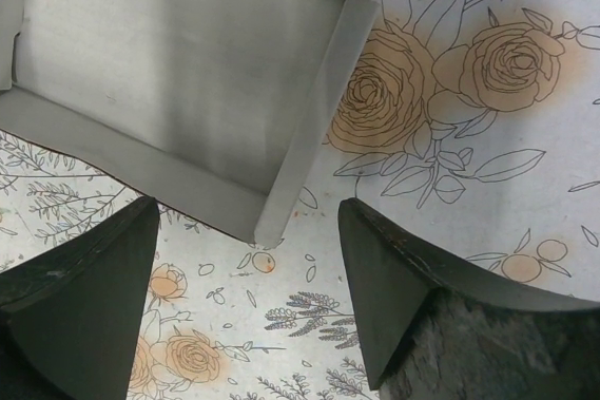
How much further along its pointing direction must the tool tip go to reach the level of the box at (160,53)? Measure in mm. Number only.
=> 49
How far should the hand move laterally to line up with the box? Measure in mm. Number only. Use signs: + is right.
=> -31
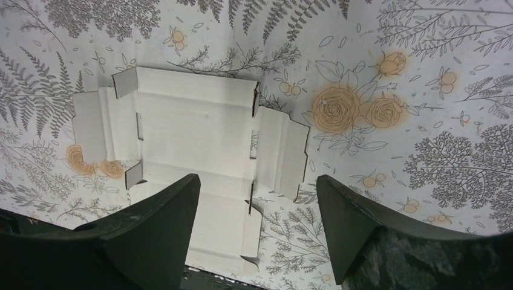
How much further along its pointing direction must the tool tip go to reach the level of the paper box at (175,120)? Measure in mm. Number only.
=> 108
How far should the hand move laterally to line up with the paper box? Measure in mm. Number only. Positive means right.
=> -83
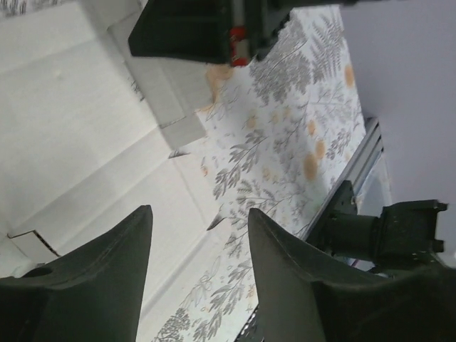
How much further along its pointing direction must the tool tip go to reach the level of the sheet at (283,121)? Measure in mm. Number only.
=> 210
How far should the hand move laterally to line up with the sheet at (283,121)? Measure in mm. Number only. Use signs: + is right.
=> 97
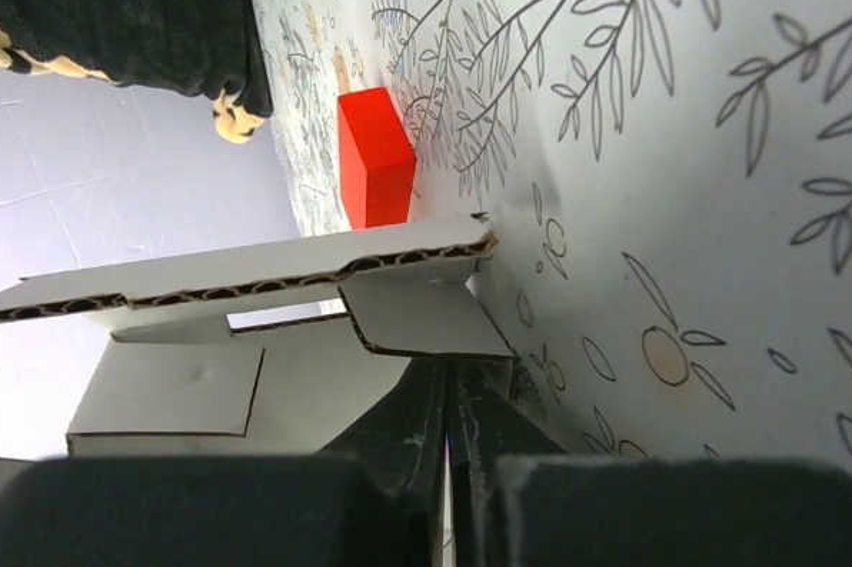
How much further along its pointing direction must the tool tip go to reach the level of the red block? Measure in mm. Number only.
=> 37
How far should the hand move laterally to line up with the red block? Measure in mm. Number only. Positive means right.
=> -18
